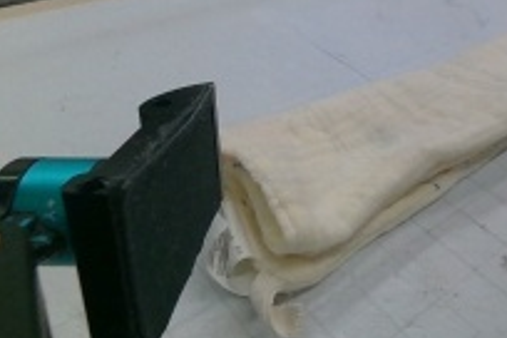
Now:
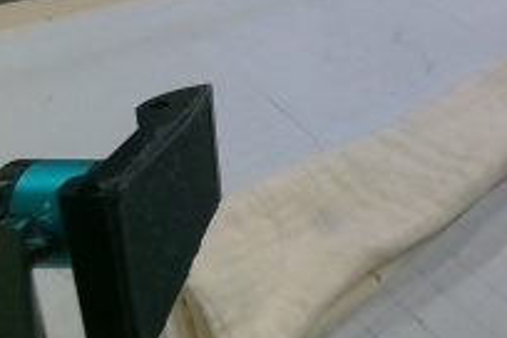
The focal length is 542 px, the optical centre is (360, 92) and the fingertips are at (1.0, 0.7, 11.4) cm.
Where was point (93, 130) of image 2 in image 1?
[157, 77]
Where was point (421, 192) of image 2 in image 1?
[477, 107]
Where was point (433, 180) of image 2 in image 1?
[490, 97]
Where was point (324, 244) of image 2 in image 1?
[380, 153]
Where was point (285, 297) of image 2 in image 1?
[342, 192]
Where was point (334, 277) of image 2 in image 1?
[391, 173]
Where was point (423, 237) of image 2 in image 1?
[482, 146]
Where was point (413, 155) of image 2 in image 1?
[469, 82]
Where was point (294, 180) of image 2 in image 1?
[349, 101]
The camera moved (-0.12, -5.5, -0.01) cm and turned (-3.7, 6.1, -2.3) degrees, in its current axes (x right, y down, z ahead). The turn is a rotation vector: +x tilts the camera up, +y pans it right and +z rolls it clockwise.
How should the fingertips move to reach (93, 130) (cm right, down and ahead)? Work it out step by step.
Same point in image 1: (157, 77)
Lens distortion: small
Without the rotation = (157, 77) rotated by (3.7, -6.1, 2.3) degrees = (89, 30)
Parallax in y = 30 − 130 = -100 px
Pixels from centre = 30 − 92 = -62 px
Depth = (focal length × move down − pixels from centre × move ahead) ÷ parallax = (542 × (-5.5) − (-62) × (-0.01)) ÷ (-100) = (-2981 − 0.62) ÷ (-100) = -2981.62 ÷ (-100) = 29.8 cm
Right of the camera = (x − centre x) × depth ÷ focal length = (93 − 360) × 29.8 ÷ 542 = -14.7 cm
Down from the camera = (y − centre y) × depth ÷ focal length = (130 − 92) × 29.8 ÷ 542 = 2.1 cm
From the fingertips = (right, down, depth) − fingertips = (-14.7, 2.1, 29.8) − (1.0, 0.7, 11.4) = (-15.7, 1.4, 18.4) cm
Is that point where the fingertips would close? no
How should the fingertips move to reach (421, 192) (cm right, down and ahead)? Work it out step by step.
Same point in image 1: (477, 107)
Lens distortion: small
Without the rotation = (477, 107) rotated by (3.7, -6.1, 2.3) degrees = (418, 75)
Parallax in y = 75 − 192 = -117 px
Pixels from centre = 75 − 92 = -17 px
Depth = (focal length × move down − pixels from centre × move ahead) ÷ parallax = (542 × (-5.5) − (-17) × (-0.01)) ÷ (-117) = (-2981 − 0.17) ÷ (-117) = -2981.17 ÷ (-117) = 25.5 cm
Right of the camera = (x − centre x) × depth ÷ focal length = (421 − 360) × 25.5 ÷ 542 = 2.9 cm
Down from the camera = (y − centre y) × depth ÷ focal length = (192 − 92) × 25.5 ÷ 542 = 4.7 cm
From the fingertips = (right, down, depth) − fingertips = (2.9, 4.7, 25.5) − (1.0, 0.7, 11.4) = (1.9, 4.0, 14.1) cm
Is that point where the fingertips would close? no
